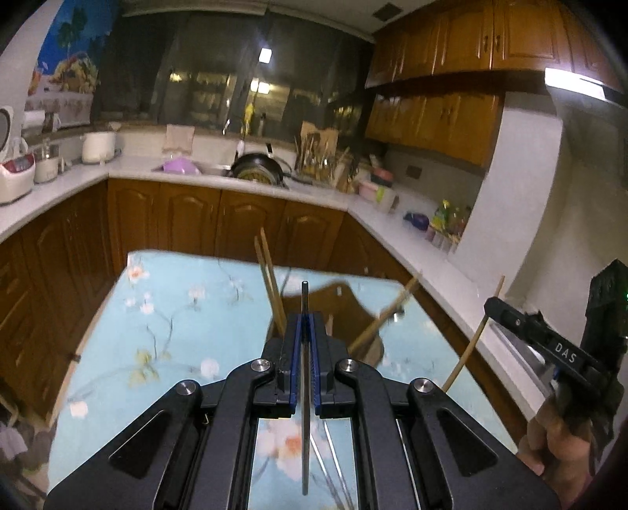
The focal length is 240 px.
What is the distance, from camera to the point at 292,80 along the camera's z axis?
154.1 centimetres

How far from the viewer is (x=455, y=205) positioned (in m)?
1.20

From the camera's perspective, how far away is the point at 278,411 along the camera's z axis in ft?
0.22

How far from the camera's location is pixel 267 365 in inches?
3.19

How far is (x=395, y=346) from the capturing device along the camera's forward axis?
19.03 inches

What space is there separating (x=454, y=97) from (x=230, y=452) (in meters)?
1.43

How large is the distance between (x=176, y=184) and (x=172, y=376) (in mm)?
1106

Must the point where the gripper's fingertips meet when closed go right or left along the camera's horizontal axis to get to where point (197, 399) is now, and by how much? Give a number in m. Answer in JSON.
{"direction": "left", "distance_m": 0.034}

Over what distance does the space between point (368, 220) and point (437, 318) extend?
66.8 centimetres

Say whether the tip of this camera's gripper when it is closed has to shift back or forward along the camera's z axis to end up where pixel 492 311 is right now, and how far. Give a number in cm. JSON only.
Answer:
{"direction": "forward", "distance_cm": 3.2}

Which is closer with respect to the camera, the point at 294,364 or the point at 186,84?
the point at 294,364

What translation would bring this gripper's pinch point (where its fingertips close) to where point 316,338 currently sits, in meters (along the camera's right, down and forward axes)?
(0.006, 0.000, -0.029)

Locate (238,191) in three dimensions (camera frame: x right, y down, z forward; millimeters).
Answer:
(-338, -352, 1216)

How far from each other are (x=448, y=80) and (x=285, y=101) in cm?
122.7

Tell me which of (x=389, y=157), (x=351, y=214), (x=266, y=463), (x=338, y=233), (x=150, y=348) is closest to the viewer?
(x=266, y=463)

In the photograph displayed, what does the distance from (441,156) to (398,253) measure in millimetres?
719

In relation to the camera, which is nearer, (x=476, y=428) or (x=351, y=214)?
(x=476, y=428)

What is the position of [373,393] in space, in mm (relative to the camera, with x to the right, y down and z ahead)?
(23, 43, 66)

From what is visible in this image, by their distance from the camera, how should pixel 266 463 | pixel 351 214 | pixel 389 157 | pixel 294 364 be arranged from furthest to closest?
pixel 389 157 → pixel 351 214 → pixel 266 463 → pixel 294 364

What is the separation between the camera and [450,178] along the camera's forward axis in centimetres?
125.6

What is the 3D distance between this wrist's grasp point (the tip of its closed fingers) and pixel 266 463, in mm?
247

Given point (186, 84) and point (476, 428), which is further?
point (186, 84)

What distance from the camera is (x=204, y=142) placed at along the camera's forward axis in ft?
4.95

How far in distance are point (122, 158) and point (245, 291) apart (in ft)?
5.29

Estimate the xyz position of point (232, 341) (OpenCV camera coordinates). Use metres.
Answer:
(-0.122, 0.147, 0.399)

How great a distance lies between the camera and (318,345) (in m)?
0.10

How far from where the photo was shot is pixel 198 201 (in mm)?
1196
